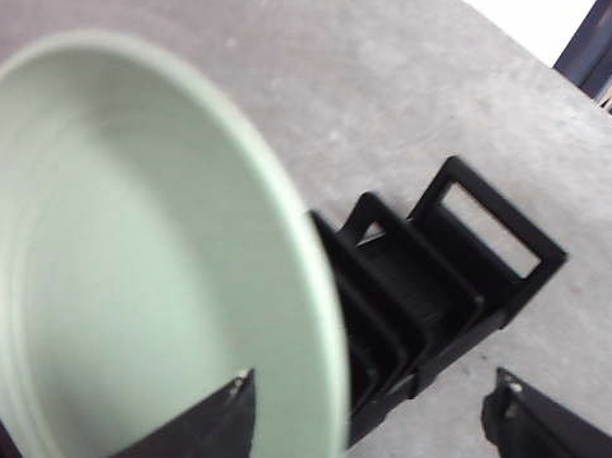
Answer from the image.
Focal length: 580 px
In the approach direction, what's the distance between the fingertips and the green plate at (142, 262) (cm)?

8.3 centimeters more.

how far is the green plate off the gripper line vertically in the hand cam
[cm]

Roughly 0.2 centimeters up.

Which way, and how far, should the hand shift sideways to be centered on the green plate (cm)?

Close to 8.4 centimeters to the left.

